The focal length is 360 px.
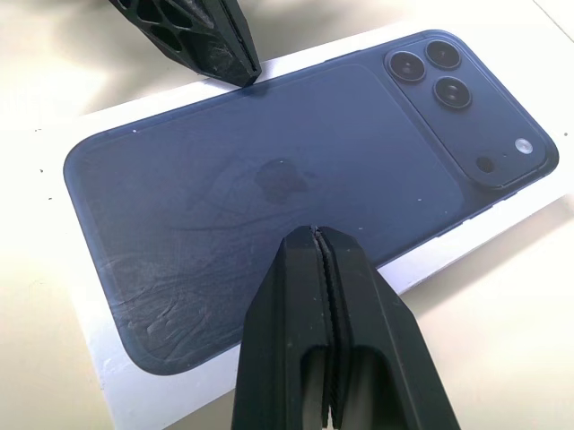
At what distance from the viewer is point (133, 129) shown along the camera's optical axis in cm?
11.1

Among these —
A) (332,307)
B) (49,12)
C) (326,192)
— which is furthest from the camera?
(49,12)

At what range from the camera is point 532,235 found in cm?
15.0

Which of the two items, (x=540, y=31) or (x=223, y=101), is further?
(x=540, y=31)

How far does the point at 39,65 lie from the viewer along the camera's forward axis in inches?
6.18

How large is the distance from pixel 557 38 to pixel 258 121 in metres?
0.20

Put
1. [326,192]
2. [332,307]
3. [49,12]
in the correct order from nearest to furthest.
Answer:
[332,307] → [326,192] → [49,12]

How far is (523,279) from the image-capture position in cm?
14.3

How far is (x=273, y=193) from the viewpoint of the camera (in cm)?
10.8

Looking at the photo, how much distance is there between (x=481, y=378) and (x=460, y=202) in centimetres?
6.7

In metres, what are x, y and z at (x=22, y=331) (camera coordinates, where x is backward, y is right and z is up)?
(-0.113, -0.084, -0.038)

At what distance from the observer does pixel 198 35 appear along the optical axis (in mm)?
123

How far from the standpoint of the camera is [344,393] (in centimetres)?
6.3

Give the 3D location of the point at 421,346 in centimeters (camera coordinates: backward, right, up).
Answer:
(-6.1, 2.4, -2.3)

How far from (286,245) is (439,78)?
0.10 meters

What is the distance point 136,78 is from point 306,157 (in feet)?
0.31

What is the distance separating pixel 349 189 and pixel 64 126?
9.2 cm

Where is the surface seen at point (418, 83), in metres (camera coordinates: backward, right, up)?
(-0.136, 0.053, 0.051)

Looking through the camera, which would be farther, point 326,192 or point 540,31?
point 540,31

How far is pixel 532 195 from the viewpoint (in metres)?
0.12

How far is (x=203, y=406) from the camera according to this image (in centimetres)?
8.8

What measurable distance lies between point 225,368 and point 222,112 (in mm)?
79

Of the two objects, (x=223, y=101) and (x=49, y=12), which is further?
(x=49, y=12)
